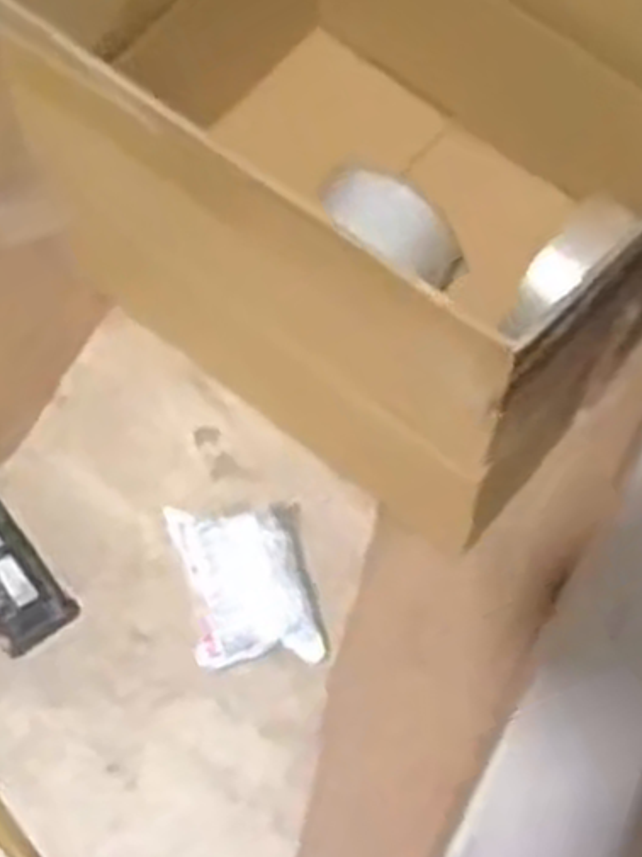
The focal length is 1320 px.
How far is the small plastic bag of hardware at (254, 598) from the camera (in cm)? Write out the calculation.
Edge pixels: (164, 510), (325, 660)
Actual size ≈ 12.4 cm
Size in the image = √((325 − 164)² + (660 − 510)²) = 220 px
Distance = focal length × actual size / size in the image = 1320 × 12.4 / 220 = 74.4 cm
